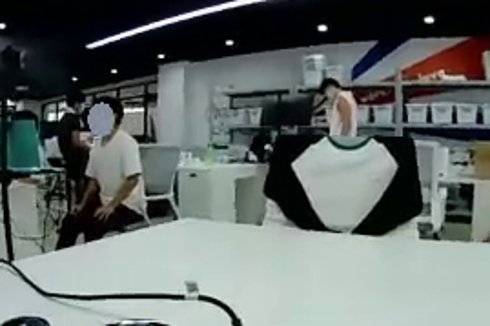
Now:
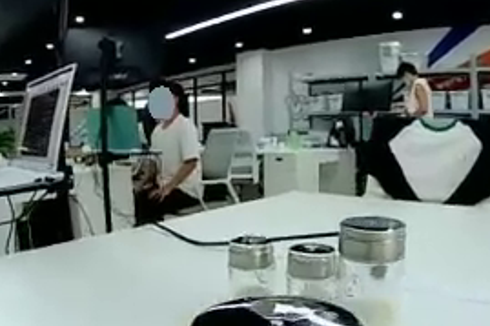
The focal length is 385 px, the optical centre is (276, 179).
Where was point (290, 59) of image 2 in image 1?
[213, 71]
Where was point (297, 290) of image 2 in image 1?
out of view
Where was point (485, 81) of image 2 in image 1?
[411, 94]
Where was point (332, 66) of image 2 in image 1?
[254, 79]
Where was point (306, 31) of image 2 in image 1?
[229, 43]
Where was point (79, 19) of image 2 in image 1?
[0, 25]
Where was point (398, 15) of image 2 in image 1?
[323, 27]
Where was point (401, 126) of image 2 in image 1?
[307, 145]
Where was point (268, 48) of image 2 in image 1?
[191, 59]
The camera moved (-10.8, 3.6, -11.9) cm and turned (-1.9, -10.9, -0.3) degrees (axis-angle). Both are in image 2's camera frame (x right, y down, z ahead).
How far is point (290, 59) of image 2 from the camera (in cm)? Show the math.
Same point in image 1: (213, 71)
Lens distortion: too large to triangulate
Estimated depth ≈ 557.2 cm
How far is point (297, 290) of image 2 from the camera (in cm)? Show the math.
Same point in image 1: out of view, so can't triangulate
Estimated depth ≈ 33.1 cm
